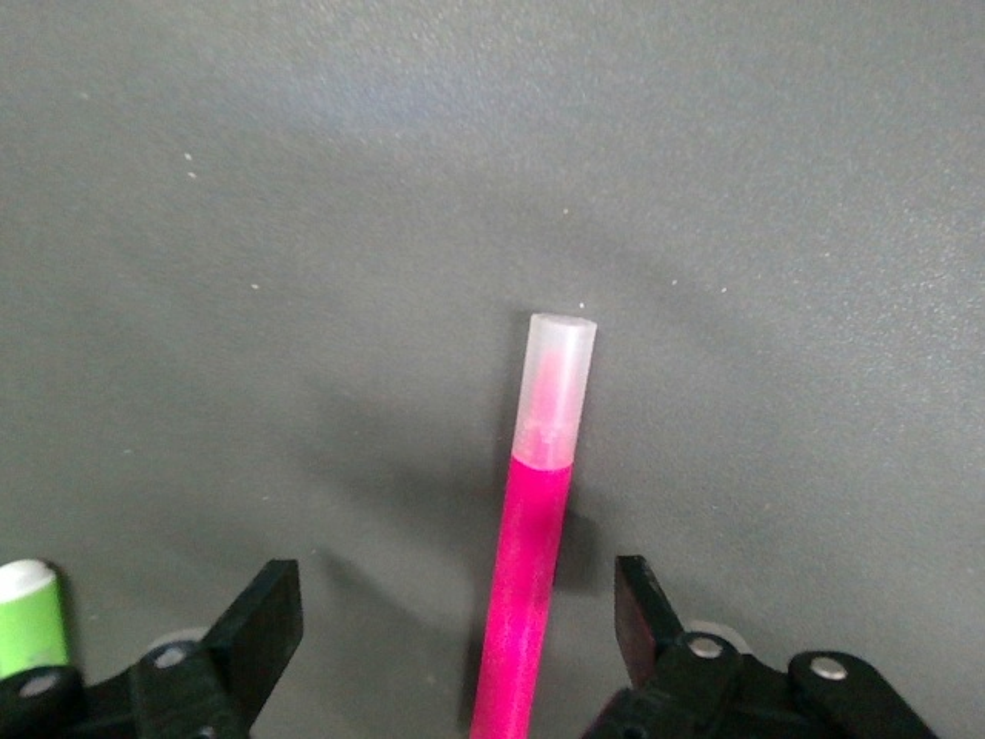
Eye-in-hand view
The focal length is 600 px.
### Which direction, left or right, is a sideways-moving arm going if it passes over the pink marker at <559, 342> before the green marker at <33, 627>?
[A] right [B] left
B

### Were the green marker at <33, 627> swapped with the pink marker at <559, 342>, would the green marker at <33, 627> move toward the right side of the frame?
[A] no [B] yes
B

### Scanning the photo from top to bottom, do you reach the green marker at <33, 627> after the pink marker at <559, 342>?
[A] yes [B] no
A

